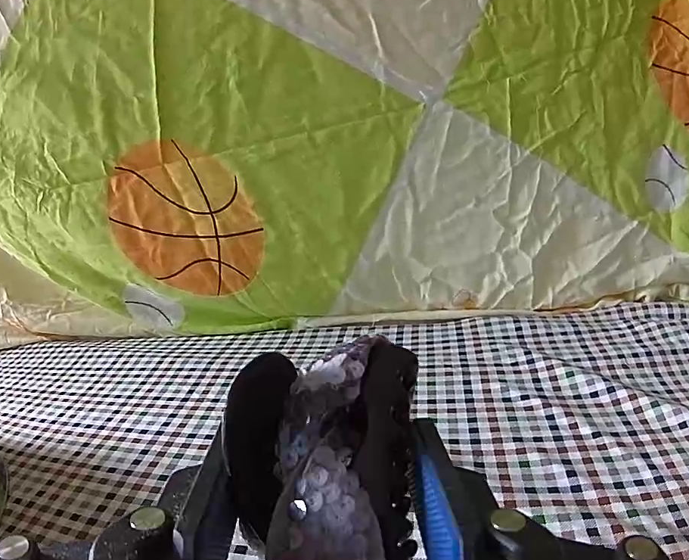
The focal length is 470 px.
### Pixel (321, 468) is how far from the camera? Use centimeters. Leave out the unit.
9.0

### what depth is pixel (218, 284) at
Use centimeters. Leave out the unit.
44.1

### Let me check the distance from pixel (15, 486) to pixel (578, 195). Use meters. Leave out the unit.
0.528

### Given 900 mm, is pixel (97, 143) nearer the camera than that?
Yes

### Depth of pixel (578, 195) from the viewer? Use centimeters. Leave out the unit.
39.9

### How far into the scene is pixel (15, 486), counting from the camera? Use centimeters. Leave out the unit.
24.0

